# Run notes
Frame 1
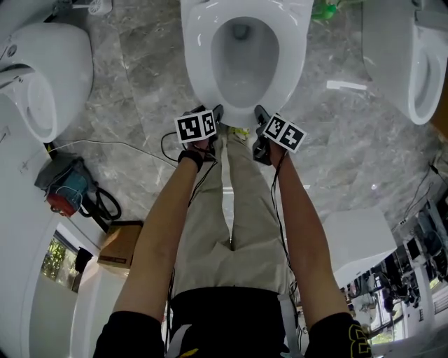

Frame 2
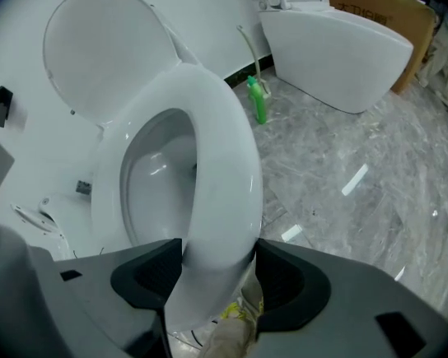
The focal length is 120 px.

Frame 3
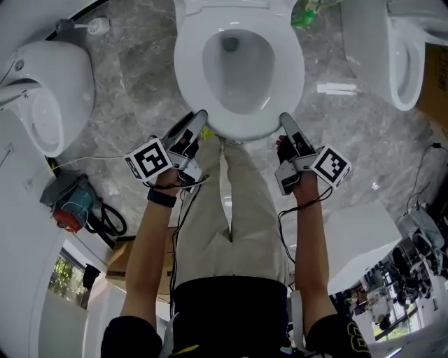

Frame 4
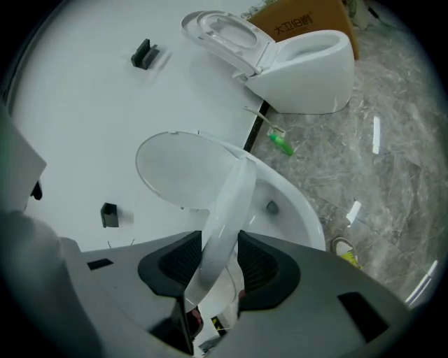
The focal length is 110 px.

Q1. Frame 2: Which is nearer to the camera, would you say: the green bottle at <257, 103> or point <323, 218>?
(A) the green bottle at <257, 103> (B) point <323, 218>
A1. B

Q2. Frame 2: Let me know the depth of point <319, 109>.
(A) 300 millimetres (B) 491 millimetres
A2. B

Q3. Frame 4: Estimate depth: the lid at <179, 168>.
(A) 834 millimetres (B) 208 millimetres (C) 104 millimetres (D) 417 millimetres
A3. D

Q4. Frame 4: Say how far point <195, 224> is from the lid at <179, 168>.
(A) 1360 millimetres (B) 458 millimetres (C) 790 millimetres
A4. C

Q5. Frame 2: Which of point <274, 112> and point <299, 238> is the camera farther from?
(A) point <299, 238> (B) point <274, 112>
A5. B

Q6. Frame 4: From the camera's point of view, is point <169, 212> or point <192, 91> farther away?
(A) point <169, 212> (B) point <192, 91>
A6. A

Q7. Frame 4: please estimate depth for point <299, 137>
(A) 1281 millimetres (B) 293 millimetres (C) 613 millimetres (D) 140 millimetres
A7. C

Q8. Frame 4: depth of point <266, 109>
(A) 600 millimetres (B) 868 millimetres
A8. B

